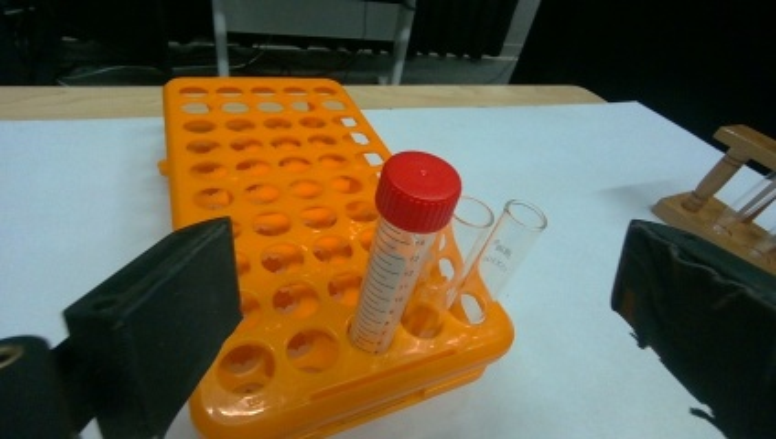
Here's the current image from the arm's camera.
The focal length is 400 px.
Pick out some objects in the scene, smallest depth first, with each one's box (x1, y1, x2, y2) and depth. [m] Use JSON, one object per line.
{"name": "centrifuge tube with red cap", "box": [350, 152, 461, 353], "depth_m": 0.094}
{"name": "clear glass test tube", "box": [476, 199, 547, 300], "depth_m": 0.135}
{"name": "clear glass test tube", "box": [403, 196, 494, 338], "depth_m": 0.135}
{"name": "wooden test tube rack", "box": [653, 124, 776, 274], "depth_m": 0.333}

